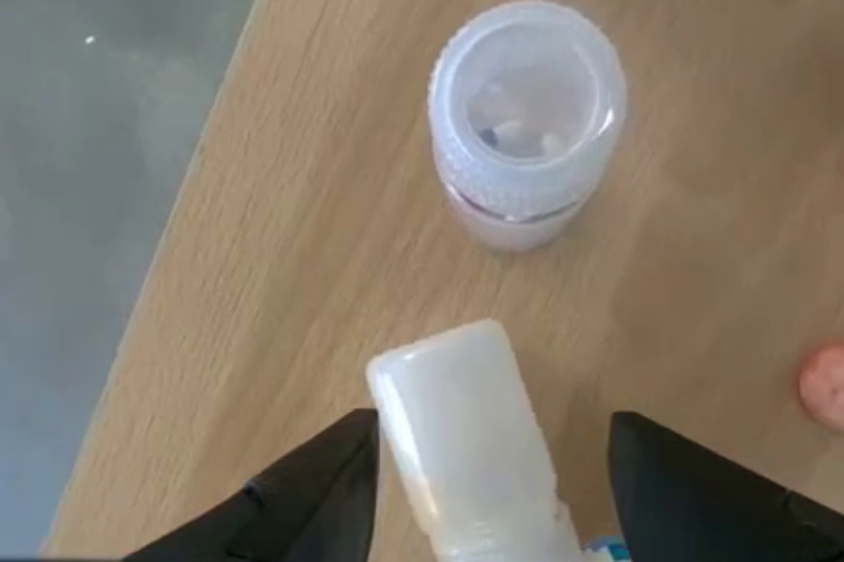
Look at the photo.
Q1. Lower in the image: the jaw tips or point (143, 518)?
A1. point (143, 518)

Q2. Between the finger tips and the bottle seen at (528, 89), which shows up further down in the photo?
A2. the finger tips

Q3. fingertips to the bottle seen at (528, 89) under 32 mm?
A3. no

